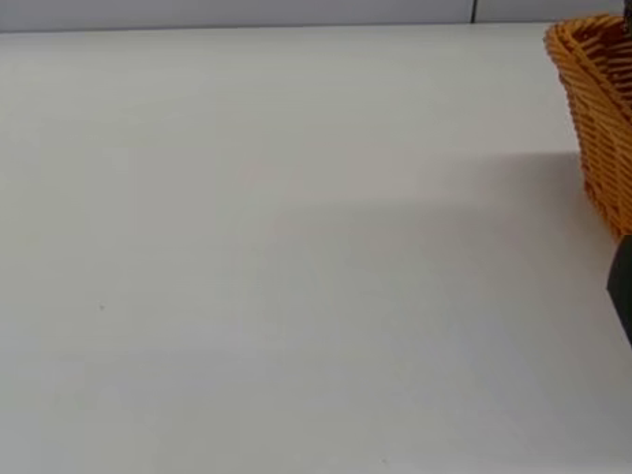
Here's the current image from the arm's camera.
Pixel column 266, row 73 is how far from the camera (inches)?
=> 25.9 inches
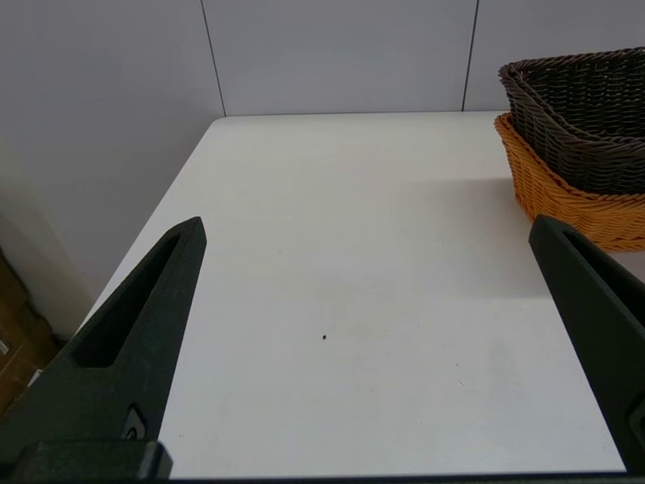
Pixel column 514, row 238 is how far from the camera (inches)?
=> 17.8 inches
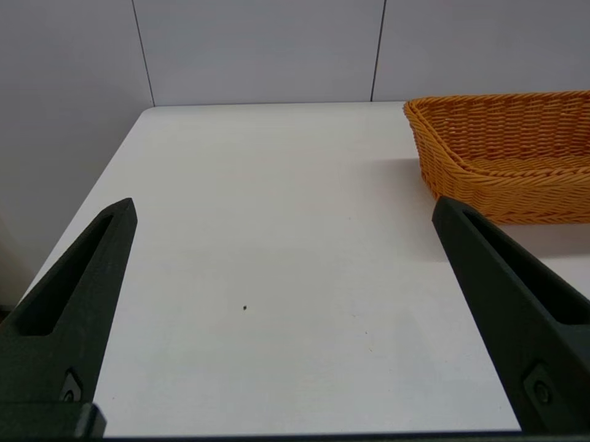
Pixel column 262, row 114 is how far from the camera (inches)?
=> 26.7 inches
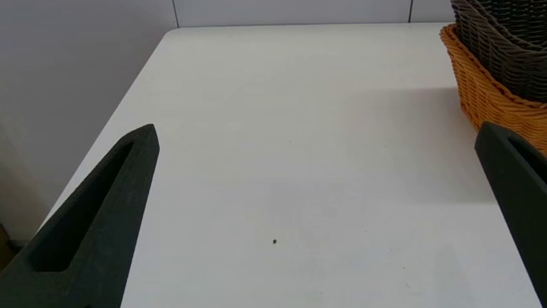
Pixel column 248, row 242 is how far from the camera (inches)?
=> 14.4 inches
